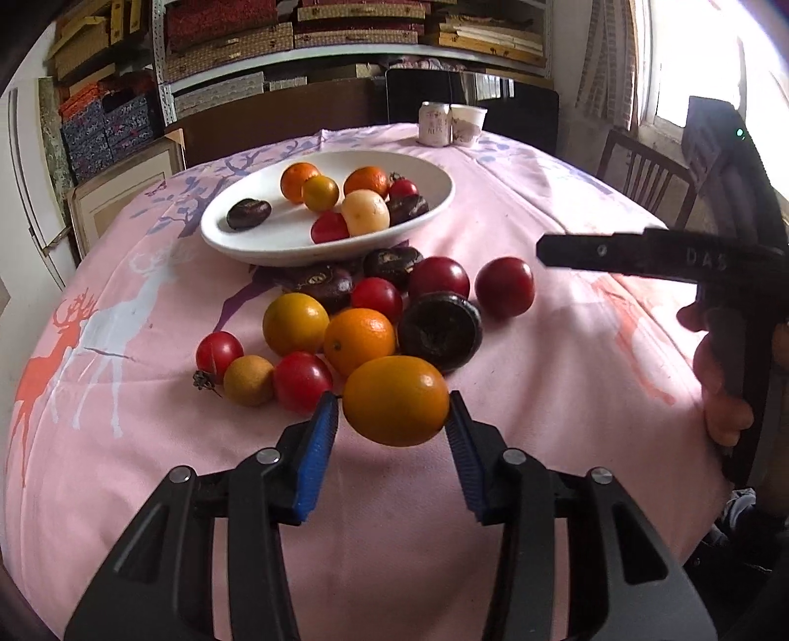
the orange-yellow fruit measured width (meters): 0.038
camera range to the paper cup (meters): 0.490
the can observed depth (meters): 0.486
